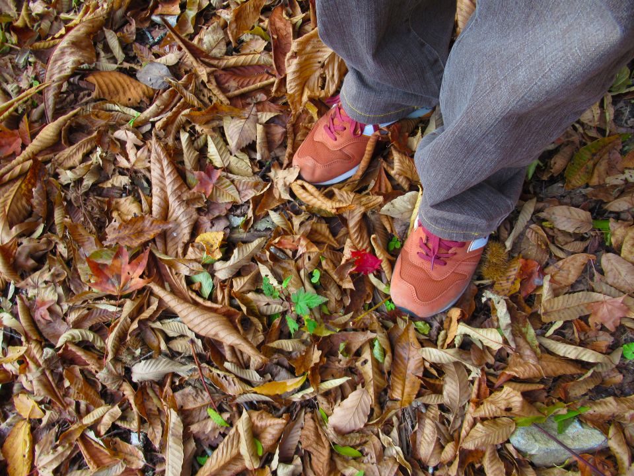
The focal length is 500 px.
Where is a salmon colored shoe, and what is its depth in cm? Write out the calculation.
Location: (433, 272)
Edge pixels: (395, 304), (487, 238)
Size in pixels = sqrt((487 - 395)^2 + (304 - 238)^2) = 113 px
True size: about 14.5 cm
Depth = focal length * true size / size in pixels = 500 * 14.5 / 113 = 64.2 cm
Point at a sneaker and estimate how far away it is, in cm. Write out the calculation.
Location: (336, 145)
Edge pixels: (299, 170), (427, 108)
Size in pixels = sqrt((427 - 299)^2 + (170 - 108)^2) = 142 px
True size: about 19.9 cm
Depth = focal length * true size / size in pixels = 500 * 19.9 / 142 = 70.1 cm
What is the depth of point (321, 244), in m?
0.70
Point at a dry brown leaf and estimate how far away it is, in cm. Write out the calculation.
Location: (170, 203)
Edge pixels: (155, 137), (180, 256)
Size in pixels = sqrt((180 - 155)^2 + (256 - 137)^2) = 122 px
True size: about 17.5 cm
Depth = focal length * true size / size in pixels = 500 * 17.5 / 122 = 71.7 cm
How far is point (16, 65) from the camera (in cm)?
83.0
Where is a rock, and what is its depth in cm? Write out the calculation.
Location: (551, 448)
Edge pixels: (513, 445), (607, 438)
Size in pixels = sqrt((607 - 513)^2 + (445 - 438)^2) = 94 px
True size: about 11.4 cm
Depth = focal length * true size / size in pixels = 500 * 11.4 / 94 = 60.6 cm
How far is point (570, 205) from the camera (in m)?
0.67
